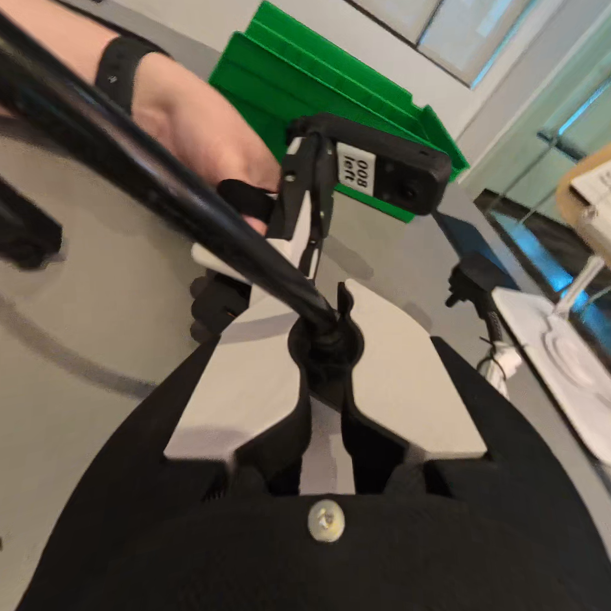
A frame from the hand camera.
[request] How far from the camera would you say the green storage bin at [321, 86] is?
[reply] Roughly 0.302 m.
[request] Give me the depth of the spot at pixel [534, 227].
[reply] Roughly 3.715 m.
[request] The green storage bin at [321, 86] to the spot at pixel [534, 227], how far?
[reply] Roughly 4.528 m.
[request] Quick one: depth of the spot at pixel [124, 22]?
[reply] Roughly 0.422 m.
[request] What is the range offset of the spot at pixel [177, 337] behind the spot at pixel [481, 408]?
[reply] Roughly 0.130 m.
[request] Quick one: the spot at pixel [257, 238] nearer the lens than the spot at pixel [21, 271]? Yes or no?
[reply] Yes.
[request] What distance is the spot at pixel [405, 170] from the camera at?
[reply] Roughly 0.202 m.
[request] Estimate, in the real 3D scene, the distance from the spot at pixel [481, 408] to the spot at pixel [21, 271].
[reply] Roughly 0.231 m.
